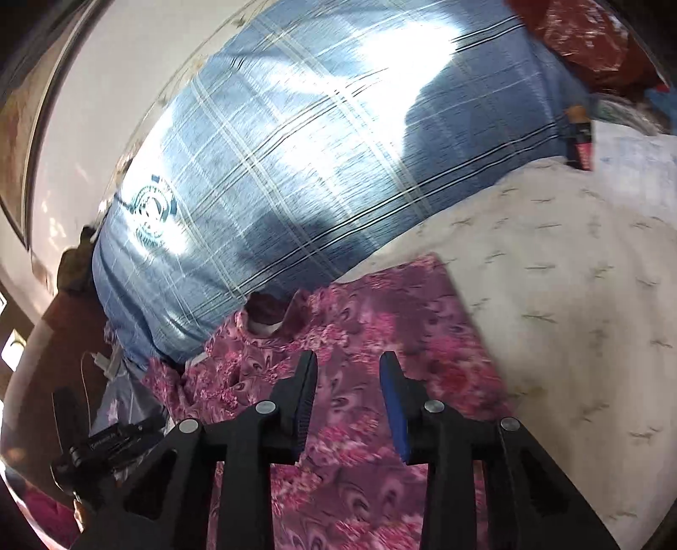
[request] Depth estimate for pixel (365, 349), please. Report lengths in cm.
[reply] 22.5 centimeters
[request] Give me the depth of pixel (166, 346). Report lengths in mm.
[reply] 531 millimeters
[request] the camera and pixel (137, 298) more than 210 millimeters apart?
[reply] Yes
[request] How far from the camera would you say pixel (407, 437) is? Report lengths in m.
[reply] 0.068 meters
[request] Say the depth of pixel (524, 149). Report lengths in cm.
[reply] 23.4 centimeters
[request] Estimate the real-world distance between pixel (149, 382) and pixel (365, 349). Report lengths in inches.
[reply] 25.5 inches
